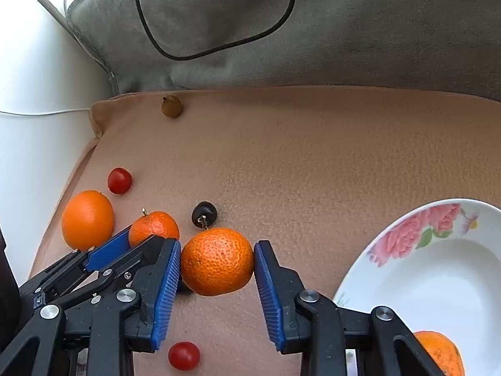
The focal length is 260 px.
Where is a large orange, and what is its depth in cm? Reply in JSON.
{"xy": [218, 260], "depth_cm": 10.9}
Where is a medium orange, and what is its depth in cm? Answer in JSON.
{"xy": [160, 224], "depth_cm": 19.1}
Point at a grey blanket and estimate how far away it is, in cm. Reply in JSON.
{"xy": [399, 17], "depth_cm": 12.1}
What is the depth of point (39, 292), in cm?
15.5
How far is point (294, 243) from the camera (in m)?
0.191
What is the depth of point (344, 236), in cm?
17.5
